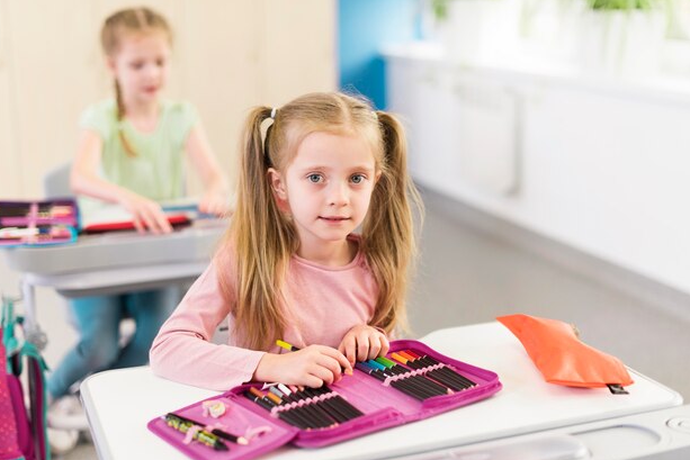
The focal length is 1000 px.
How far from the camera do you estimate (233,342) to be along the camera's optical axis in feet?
5.00

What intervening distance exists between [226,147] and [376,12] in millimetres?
1295

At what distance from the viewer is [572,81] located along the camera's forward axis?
4.05 metres

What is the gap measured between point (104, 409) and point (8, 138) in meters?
3.71

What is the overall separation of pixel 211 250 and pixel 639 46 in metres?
2.33

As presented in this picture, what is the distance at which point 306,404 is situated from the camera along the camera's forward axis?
1239mm

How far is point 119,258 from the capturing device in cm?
206

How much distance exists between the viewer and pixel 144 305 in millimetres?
2496

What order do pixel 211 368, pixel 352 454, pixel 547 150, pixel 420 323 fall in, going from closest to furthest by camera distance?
pixel 352 454 < pixel 211 368 < pixel 420 323 < pixel 547 150

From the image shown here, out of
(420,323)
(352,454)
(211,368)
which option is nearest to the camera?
(352,454)

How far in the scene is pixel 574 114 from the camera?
4.09m

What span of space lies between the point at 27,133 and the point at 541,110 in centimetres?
239

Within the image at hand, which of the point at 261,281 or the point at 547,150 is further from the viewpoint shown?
the point at 547,150

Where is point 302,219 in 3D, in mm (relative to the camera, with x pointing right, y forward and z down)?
(-62, 1443, -15)

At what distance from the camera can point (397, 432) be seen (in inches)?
46.9

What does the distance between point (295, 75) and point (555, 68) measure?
1.40 meters

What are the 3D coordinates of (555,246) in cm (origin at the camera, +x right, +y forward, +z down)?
(91, 431, 7)

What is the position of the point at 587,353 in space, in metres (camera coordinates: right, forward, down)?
(0.33, 1.36, 0.17)

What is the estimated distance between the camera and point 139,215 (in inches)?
85.3

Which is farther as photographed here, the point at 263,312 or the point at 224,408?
the point at 263,312

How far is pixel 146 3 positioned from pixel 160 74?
90.0 inches

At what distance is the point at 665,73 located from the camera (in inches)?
154
